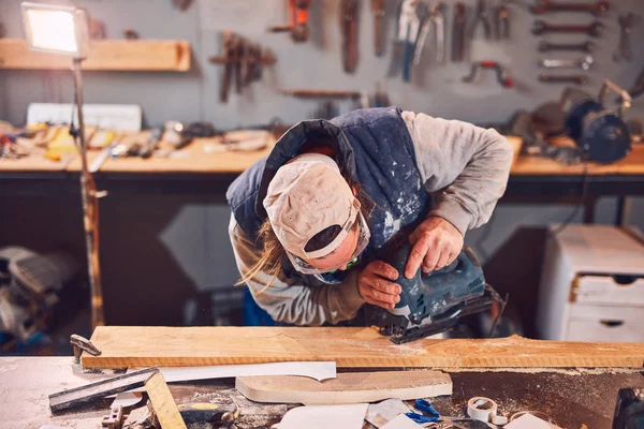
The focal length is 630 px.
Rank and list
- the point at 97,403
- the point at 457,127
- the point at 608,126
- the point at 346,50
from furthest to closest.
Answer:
the point at 346,50, the point at 608,126, the point at 457,127, the point at 97,403

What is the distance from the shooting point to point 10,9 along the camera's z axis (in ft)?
11.1

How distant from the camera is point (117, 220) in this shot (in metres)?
3.69

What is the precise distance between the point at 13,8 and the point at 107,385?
2730mm

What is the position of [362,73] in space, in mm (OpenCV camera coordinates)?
(225, -790, 3508)

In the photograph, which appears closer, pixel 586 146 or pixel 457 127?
pixel 457 127

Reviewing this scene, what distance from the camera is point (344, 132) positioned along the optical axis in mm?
1661

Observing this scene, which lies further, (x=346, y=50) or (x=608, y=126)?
(x=346, y=50)

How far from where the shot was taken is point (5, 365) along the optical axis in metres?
1.54

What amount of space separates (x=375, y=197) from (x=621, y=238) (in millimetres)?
1992

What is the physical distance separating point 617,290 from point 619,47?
4.68ft

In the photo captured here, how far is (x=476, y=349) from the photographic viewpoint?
62.4 inches

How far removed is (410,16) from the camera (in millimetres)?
3350

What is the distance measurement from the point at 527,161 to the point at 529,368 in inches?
67.1

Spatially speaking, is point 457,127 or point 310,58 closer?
point 457,127

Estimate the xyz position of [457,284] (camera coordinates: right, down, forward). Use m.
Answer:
(0.37, 0.19, 1.70)

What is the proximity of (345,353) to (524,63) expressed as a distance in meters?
2.51

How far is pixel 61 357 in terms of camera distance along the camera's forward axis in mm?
1570

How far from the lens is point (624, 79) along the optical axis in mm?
3500

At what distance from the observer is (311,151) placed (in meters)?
1.60

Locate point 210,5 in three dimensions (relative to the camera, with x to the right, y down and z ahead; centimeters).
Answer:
(-60, -113, 340)

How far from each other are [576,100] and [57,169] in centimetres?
253

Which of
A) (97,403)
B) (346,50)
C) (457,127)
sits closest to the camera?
(97,403)
